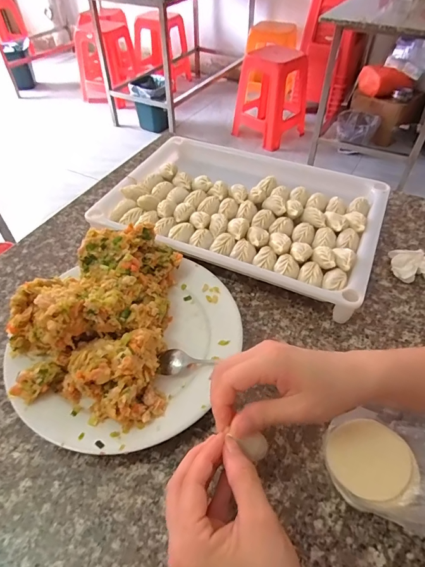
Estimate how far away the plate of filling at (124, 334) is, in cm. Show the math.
Opposite edges: (7, 335), (243, 335)
Physical span ≈ 25.0 cm
Apparent span = 243 − 7 = 236 px
Focal length ≈ 360 px
Distance from the camera = focal length × physical span / apparent span = 360 × 25.0 / 236 = 38.1 cm
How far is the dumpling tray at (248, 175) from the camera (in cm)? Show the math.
Opposite edges: (101, 197), (363, 301)
Physical span ≈ 42.0 cm
Apparent span = √((363 − 101)² + (301 − 197)²) = 282 px
Distance from the camera = focal length × physical span / apparent span = 360 × 42.0 / 282 = 53.6 cm
